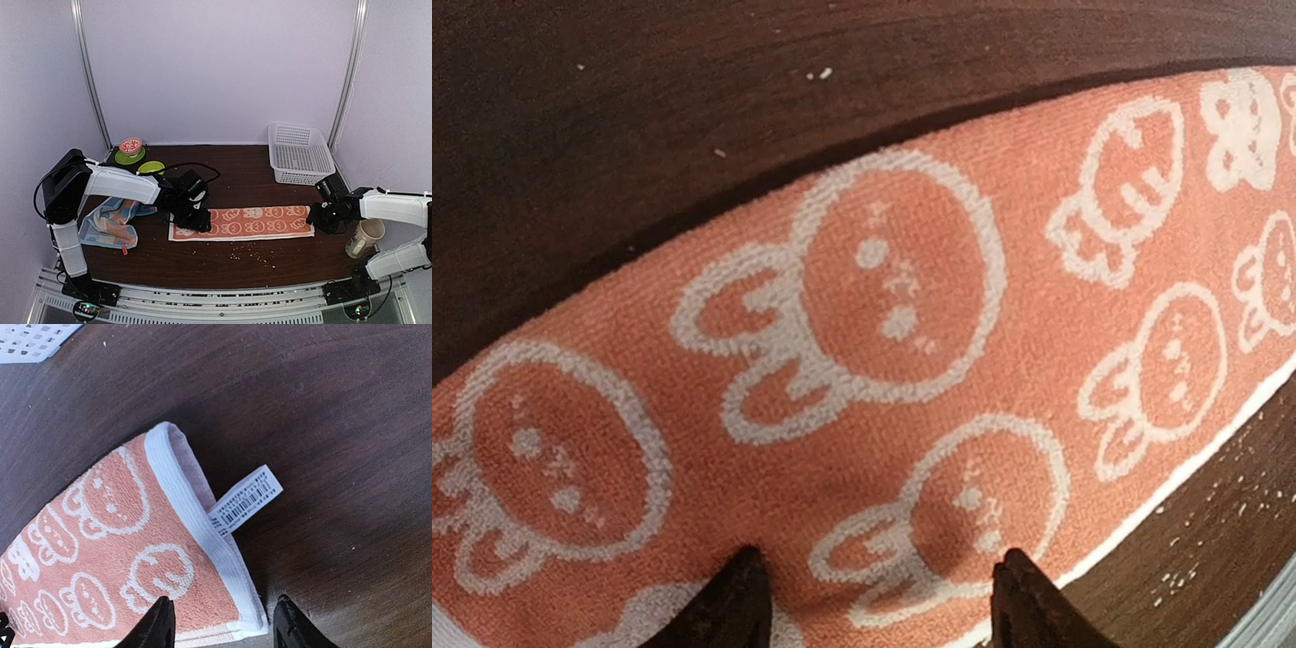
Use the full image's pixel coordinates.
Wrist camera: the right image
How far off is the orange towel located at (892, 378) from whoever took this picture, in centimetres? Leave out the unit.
9.2

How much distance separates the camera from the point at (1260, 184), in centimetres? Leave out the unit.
12.3

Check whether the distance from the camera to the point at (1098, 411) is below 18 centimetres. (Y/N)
Y

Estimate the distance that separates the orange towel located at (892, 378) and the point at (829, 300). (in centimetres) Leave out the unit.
2.0

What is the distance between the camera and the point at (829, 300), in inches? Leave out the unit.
3.4

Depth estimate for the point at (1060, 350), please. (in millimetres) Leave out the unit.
103

